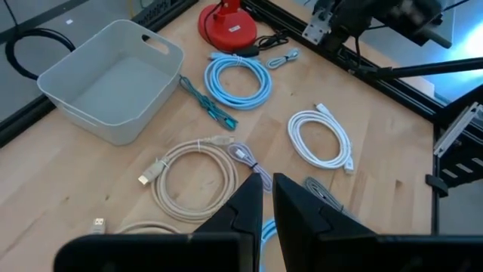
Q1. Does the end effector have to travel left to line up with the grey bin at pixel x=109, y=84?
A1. yes

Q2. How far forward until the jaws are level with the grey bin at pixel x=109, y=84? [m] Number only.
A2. 0.363

